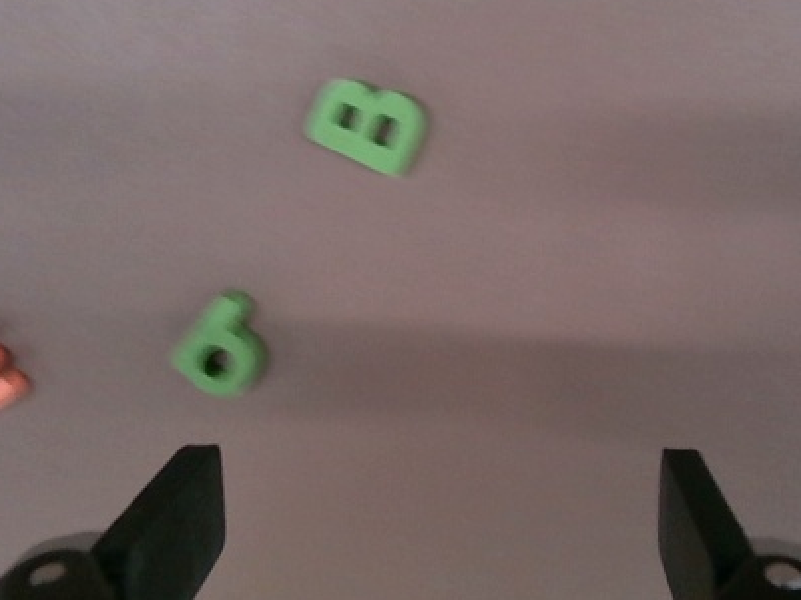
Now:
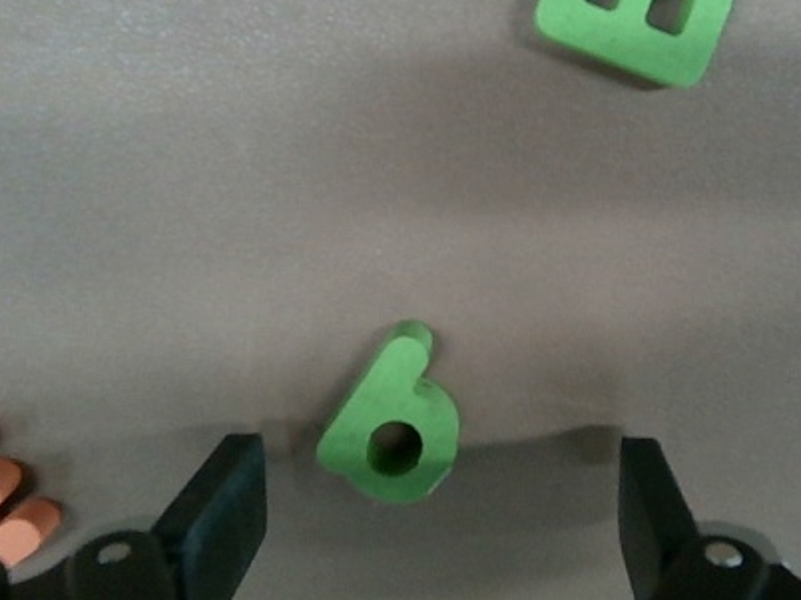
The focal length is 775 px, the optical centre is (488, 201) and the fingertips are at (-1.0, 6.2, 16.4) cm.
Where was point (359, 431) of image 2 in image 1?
[195, 350]
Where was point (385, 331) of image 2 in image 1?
[220, 294]
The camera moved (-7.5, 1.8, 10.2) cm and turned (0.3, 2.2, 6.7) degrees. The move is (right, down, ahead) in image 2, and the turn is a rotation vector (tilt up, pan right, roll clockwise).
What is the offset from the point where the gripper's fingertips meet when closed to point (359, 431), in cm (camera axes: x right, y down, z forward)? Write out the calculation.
In image 1: (195, 350)
Lens distortion: small
With the camera's turn undone = (195, 350) rotated by (-0.3, -2.2, -6.7) degrees = (180, 392)
Disparity in x = 180 - 359 = -179 px
Pixels from centre = 180 - 488 = -308 px
Depth = (focal length × move right - pixels from centre × move ahead) / disparity = (775 × (-7.5) - (-308) × 10.2) / (-179) = (-5812.5 - (-3141.6)) / (-179) = -2670.9 / (-179) = 14.9 cm
Right of the camera = (x - centre x) × depth / focal length = (359 - 488) × 14.9 / 775 = -2.5 cm
Down from the camera = (y - centre y) × depth / focal length = (431 - 201) × 14.9 / 775 = 4.4 cm
From the fingertips = (right, down, depth) - fingertips = (-2.5, 4.4, 14.9) - (-1.0, 6.2, 16.4) = (-1.5, -1.8, -1.5) cm
Between the fingers? no
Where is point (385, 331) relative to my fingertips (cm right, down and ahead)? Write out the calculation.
In image 1: (220, 294)
Lens distortion: small
With the camera's turn undone = (220, 294) rotated by (-0.3, -2.2, -6.7) degrees = (199, 332)
Disparity in x = 199 - 385 = -186 px
Pixels from centre = 199 - 488 = -289 px
Depth = (focal length × move right - pixels from centre × move ahead) / disparity = (775 × (-7.5) - (-289) × 10.2) / (-186) = (-5812.5 - (-2947.8)) / (-186) = -2864.7 / (-186) = 15.4 cm
Right of the camera = (x - centre x) × depth / focal length = (385 - 488) × 15.4 / 775 = -2.0 cm
Down from the camera = (y - centre y) × depth / focal length = (331 - 201) × 15.4 / 775 = 2.6 cm
From the fingertips = (right, down, depth) - fingertips = (-2.0, 2.6, 15.4) - (-1.0, 6.2, 16.4) = (-1.0, -3.6, -1.0) cm
Between the fingers? no
